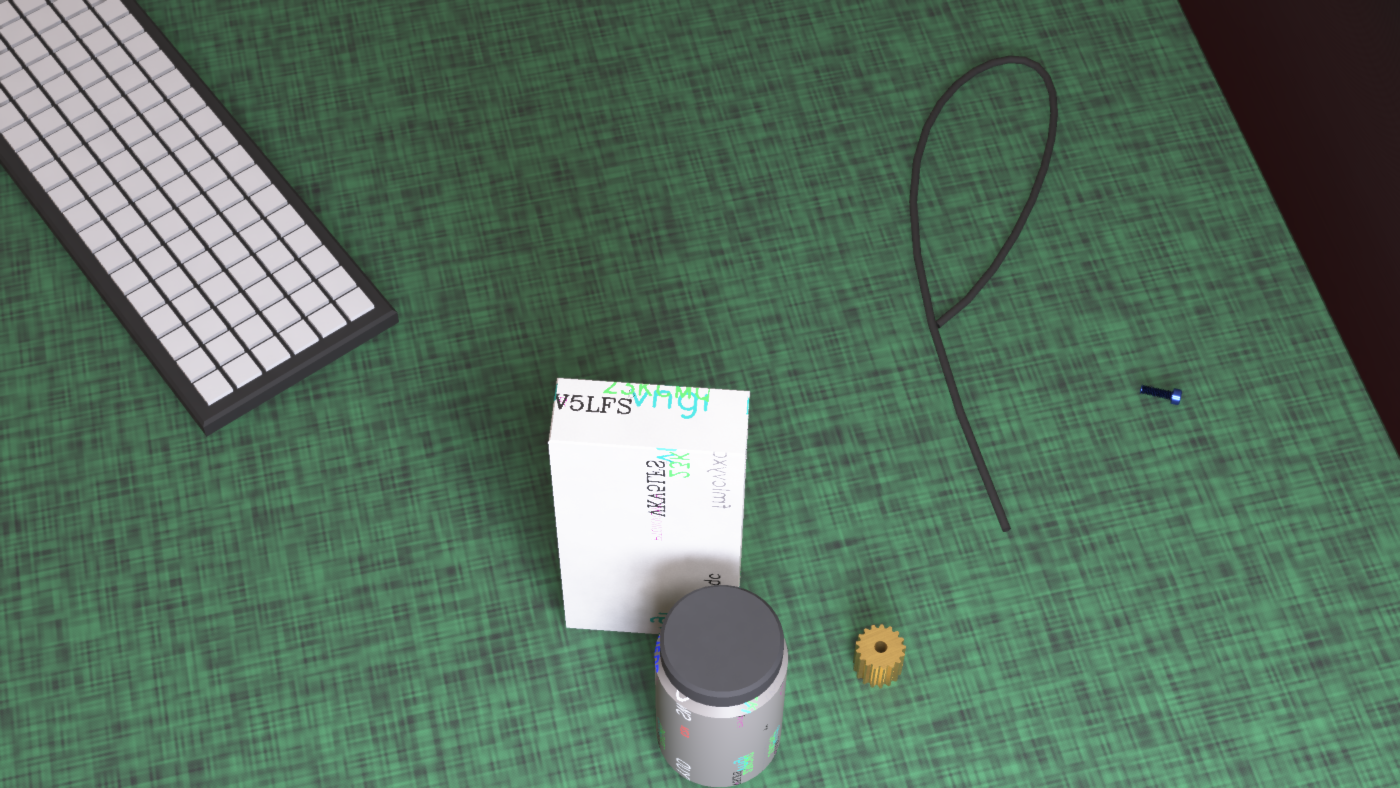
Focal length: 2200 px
Query: Depth estimate for the keyboard at (173, 209), please. [inches] Digits only.
Result: 51.9
Query: Estimate the camera's range to the bolt at (1163, 393). [inches] Digits only.
Result: 49.7
Query: is the camera less than 20 inches away from the jar at (720, 685)
Result: Nope.
